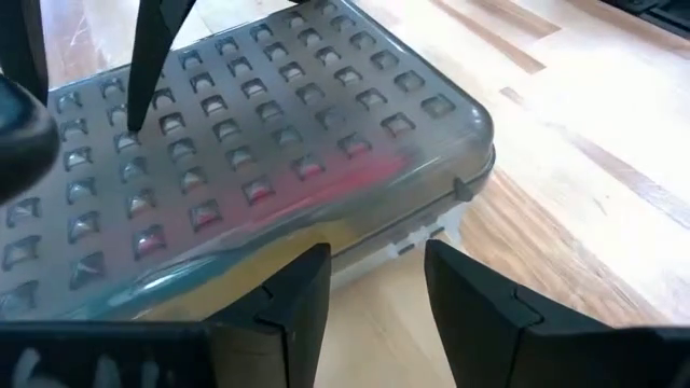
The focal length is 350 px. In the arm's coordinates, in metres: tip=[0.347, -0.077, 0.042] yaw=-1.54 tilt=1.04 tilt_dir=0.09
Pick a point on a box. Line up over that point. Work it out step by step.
Box: at (271, 162)
Going straight down, the gripper lands at: (383, 317)
Error right in the image ≈ -0.035 m
Error up in the image ≈ 0.032 m
Image right, in the arm's axes = (cos(yaw), sin(yaw)) = (cos(-1.54), sin(-1.54)) = (0.031, -1.000)
Image up, in the arm's axes = (-sin(yaw), cos(yaw)) = (1.000, 0.031)
Move = error right × image right + error up × image up = -0.035 × (0.031, -1.000) + 0.032 × (1.000, 0.031) = (0.031, 0.036) m
Goal = tip + move = (0.347, -0.077) + (0.031, 0.036) = (0.378, -0.041) m
Length of the move = √(0.031² + 0.036²) = 0.048 m
Lined up before moving (within 0.02 m)? 0.048 ≥ 0.02, so no
